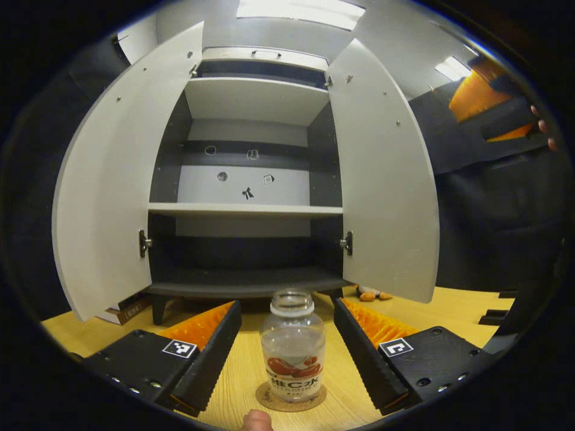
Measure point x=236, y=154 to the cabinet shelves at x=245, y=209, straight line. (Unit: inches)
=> 14.4 inches
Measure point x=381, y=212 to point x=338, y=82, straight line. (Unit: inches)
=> 17.9 inches
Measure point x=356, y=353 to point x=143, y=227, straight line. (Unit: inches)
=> 15.4 inches
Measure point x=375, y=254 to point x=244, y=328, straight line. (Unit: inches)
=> 13.4 inches
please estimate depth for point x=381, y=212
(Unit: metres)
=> 0.316 metres
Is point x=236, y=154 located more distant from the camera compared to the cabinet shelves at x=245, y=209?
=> yes
